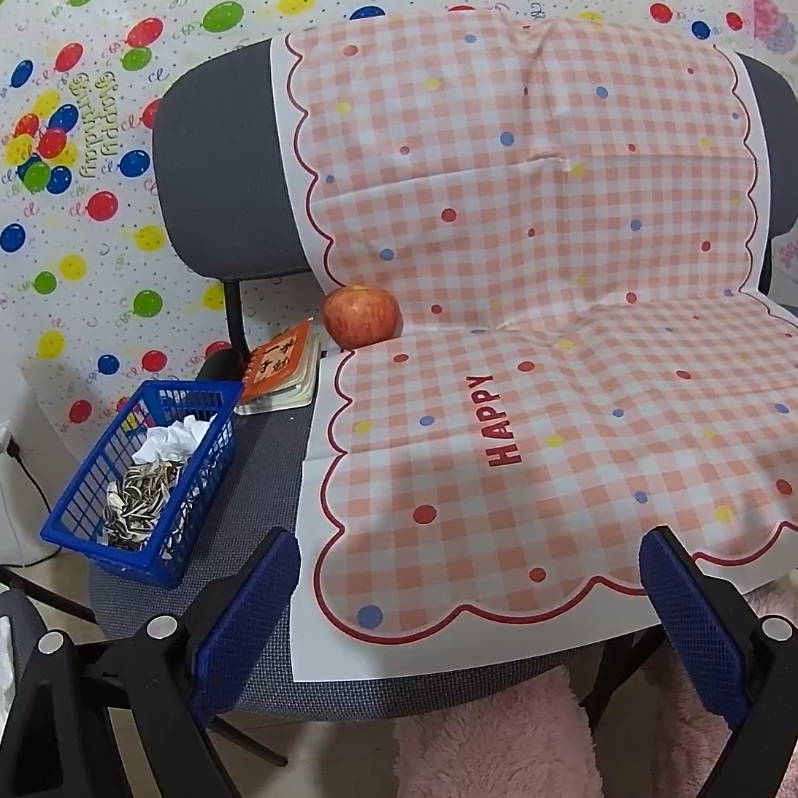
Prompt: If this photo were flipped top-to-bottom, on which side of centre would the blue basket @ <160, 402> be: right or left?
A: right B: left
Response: B

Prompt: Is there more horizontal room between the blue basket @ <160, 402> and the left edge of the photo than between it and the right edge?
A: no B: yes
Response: A

